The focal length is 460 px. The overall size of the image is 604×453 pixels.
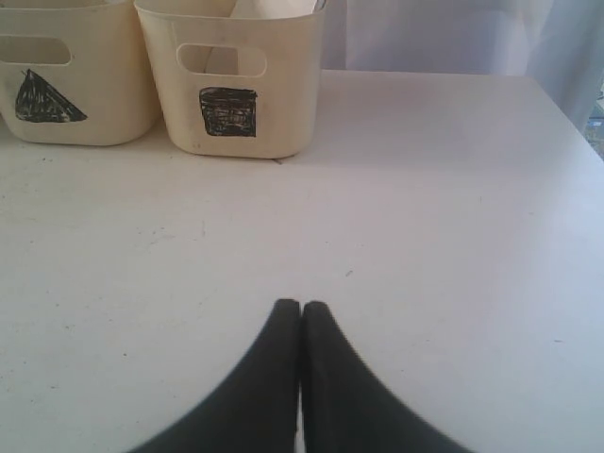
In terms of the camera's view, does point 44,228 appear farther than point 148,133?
No

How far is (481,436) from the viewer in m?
0.242

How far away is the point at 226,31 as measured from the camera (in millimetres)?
400

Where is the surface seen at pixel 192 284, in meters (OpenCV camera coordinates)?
(-0.079, 0.059, 0.339)

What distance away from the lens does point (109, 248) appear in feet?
1.231

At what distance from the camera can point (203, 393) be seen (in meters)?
0.268

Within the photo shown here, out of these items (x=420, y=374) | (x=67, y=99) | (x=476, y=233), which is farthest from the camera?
(x=67, y=99)

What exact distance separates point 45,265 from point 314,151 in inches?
10.68

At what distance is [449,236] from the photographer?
1.234 feet

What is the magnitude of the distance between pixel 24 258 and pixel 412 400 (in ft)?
1.247

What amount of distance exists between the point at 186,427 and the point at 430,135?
49.7 cm

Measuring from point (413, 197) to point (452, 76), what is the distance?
0.316 m

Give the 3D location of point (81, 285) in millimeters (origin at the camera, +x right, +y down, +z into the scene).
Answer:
(-160, 60, 342)

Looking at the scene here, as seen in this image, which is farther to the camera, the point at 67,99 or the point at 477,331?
the point at 67,99

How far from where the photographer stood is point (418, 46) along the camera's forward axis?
737mm

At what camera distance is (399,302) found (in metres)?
0.320

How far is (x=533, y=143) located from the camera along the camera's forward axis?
498mm

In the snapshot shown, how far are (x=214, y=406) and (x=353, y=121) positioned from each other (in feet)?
1.671

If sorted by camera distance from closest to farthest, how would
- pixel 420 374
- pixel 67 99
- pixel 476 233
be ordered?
pixel 420 374
pixel 476 233
pixel 67 99

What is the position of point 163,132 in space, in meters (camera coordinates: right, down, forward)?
(-0.159, -0.083, 0.543)

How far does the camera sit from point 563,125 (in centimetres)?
53.1

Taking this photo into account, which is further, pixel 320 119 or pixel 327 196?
pixel 320 119

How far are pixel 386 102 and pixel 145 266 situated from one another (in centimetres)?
37.6
